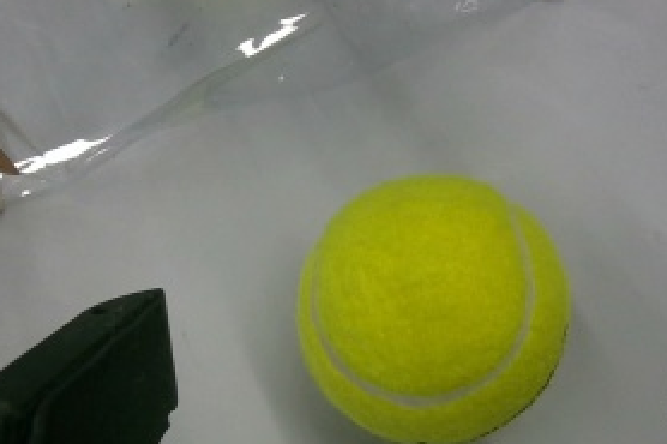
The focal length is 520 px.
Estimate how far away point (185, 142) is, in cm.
19.0
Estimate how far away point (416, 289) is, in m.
0.10
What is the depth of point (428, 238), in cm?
10.4
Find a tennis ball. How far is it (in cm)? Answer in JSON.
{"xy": [433, 306], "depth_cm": 10.0}
